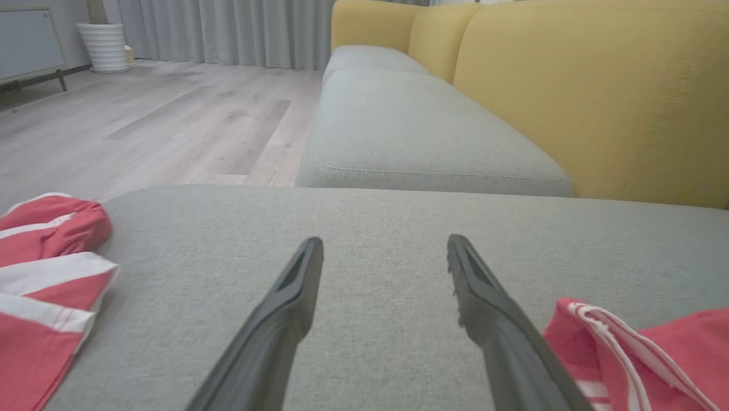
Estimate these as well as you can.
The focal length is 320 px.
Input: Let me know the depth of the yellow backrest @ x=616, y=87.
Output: 1.9 ft
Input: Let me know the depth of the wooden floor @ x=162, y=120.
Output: 5.8 ft
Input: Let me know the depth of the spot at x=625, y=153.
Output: 1.9 ft
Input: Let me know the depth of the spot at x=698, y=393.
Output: 0.5 ft
